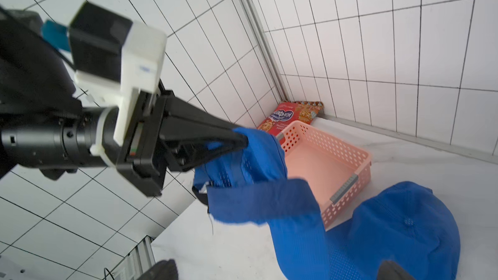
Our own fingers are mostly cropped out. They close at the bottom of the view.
How far past the fingertips, in the pointing direction, is the blue perforated fabric baseball cap @ (x=402, y=227), in centimeters? Digits only.
20.8
Need the left-right offset of the blue perforated fabric baseball cap @ (x=402, y=227) wrt the fingertips. Answer in centimeters. Digits only. Count left as positive.
-21.5
